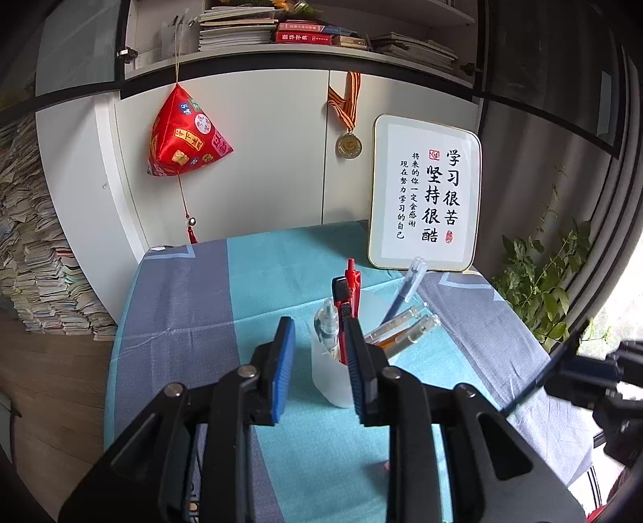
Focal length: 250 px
- distance from the spot at pixel (232, 328) to the frosted plastic cup at pixel (328, 386): 14.5 centimeters
- nearer to lens (the spot at pixel (219, 324) / the frosted plastic cup at pixel (328, 386)): the frosted plastic cup at pixel (328, 386)
- farther target (the spot at pixel (189, 101), the spot at pixel (232, 328)): the spot at pixel (189, 101)
- camera depth of the spot at pixel (383, 155): 33.5 centimeters
- the spot at pixel (426, 71) z distance from camera: 49.7 centimeters
- farther from viewpoint the spot at pixel (179, 221) vs the spot at pixel (372, 448): the spot at pixel (179, 221)
- Distance (the spot at pixel (372, 448), the spot at pixel (189, 101)): 61.8 centimeters
